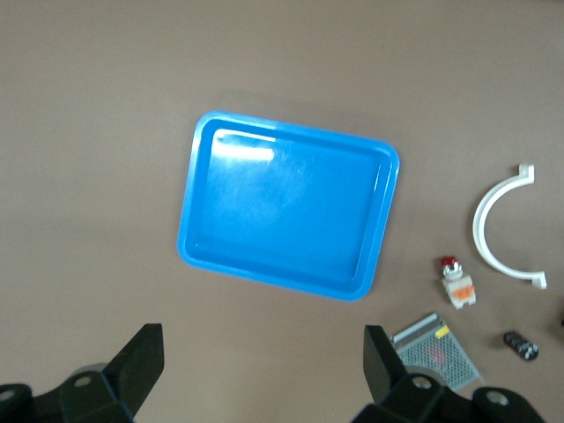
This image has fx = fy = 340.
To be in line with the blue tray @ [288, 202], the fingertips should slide 1.6 cm to the right.
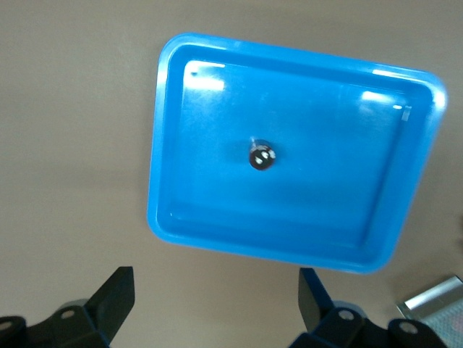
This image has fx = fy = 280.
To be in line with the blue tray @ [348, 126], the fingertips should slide 15.7 cm to the right.
